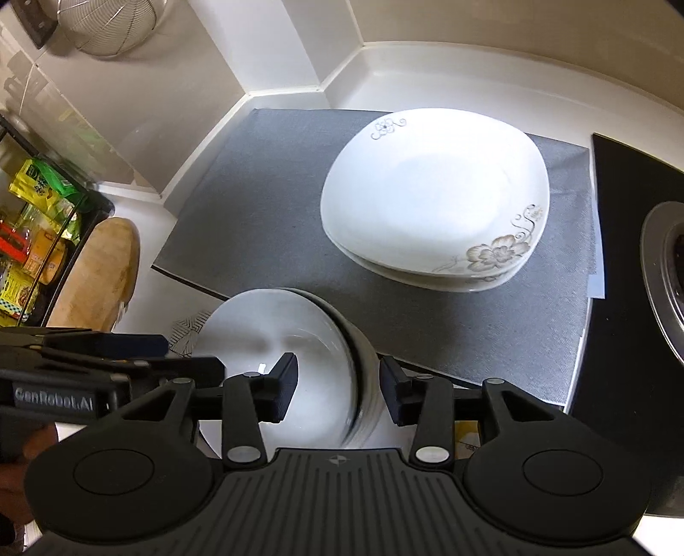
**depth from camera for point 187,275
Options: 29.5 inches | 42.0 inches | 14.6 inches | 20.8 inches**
14.6 inches

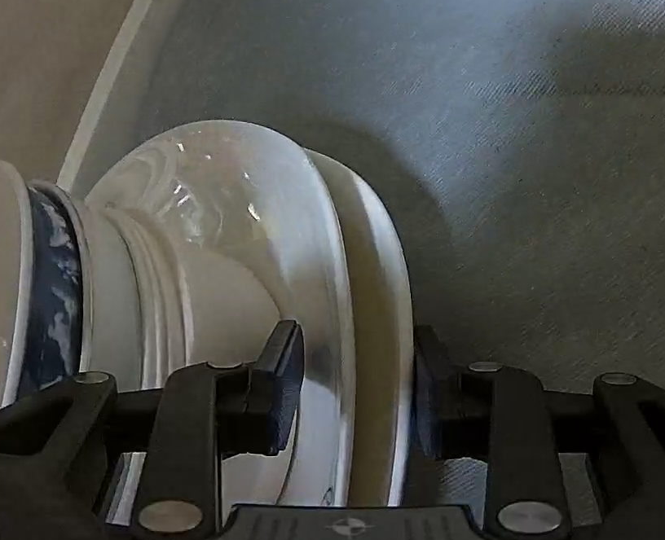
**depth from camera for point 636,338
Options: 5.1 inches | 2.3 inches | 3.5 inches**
5.1 inches

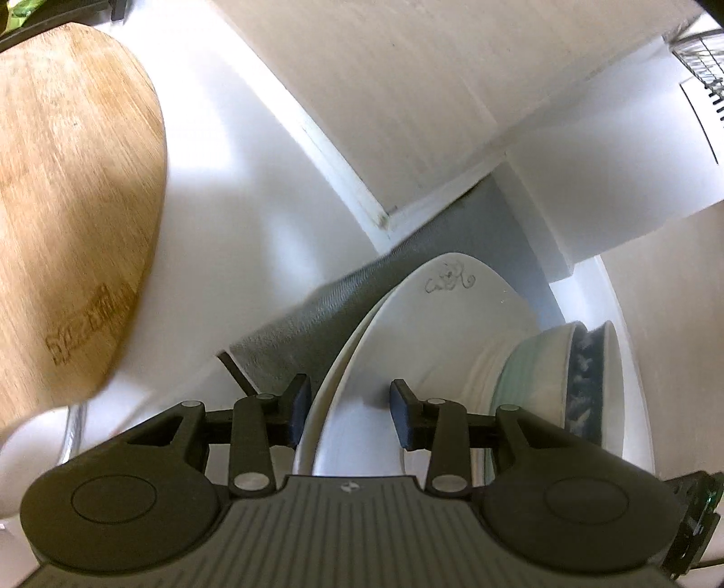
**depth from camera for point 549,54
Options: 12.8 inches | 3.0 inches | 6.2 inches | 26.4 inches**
3.0 inches

